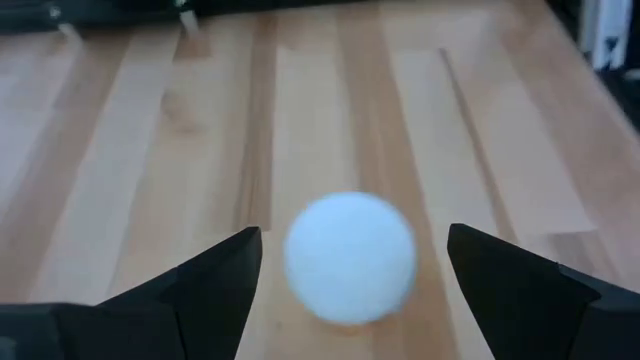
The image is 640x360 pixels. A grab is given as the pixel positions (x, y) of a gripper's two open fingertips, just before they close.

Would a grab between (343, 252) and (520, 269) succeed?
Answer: No

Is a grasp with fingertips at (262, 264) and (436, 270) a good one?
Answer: Yes

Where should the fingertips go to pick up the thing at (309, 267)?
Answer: [[268, 270], [430, 280]]

